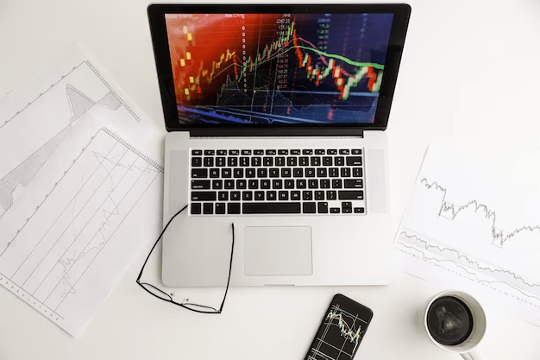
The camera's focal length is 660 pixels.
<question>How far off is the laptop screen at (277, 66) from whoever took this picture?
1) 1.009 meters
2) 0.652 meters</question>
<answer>1)</answer>
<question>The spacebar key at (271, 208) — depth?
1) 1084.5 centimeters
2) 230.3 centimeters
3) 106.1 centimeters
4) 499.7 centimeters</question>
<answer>3)</answer>
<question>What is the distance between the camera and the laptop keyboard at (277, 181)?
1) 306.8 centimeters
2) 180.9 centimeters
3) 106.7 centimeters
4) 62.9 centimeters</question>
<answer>3)</answer>
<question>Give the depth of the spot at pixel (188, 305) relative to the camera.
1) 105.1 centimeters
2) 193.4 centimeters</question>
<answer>1)</answer>
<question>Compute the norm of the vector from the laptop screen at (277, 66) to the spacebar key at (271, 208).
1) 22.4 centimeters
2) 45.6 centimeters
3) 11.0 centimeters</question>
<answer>1)</answer>
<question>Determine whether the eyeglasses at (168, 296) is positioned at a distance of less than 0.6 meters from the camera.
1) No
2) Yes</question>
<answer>1)</answer>
